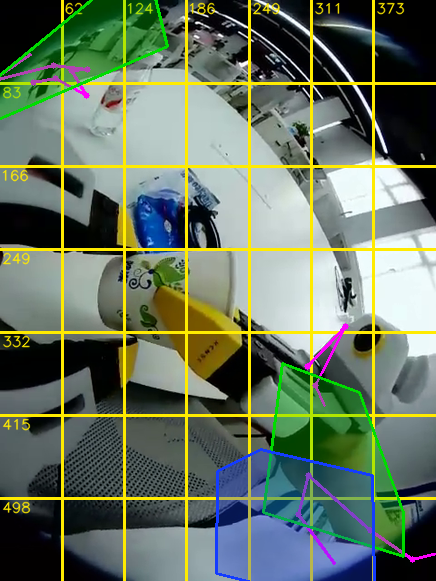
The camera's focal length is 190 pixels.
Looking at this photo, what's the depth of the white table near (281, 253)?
568 millimeters.
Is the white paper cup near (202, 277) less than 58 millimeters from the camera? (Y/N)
N.
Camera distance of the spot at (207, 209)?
313 millimeters.
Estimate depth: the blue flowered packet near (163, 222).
257 millimeters.
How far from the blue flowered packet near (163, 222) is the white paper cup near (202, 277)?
200 millimeters.
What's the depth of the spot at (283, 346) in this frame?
136 millimeters.
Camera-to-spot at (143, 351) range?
232 millimeters.
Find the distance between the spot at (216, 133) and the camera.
452 millimeters.
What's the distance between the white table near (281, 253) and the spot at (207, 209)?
333 millimeters.
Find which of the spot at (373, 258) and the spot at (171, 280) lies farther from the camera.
The spot at (373, 258).
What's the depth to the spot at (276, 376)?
79 millimeters.
